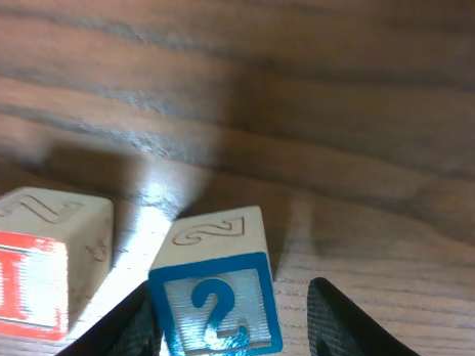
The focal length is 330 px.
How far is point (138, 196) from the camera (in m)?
0.107
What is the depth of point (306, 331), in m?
0.118
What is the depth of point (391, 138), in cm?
9.9
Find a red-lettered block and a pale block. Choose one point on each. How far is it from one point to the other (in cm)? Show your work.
Red-lettered block: pixel (27, 247), depth ~ 8.0 cm
Pale block: pixel (209, 272), depth ~ 7.8 cm
Gap across the image ~ 4.5 cm
Depth gap = 8.0 - 7.8 = 0.2 cm
Distance = sqrt(gap across the image**2 + depth gap**2) = sqrt(4.5**2 + 0.2**2) = 4.5 cm
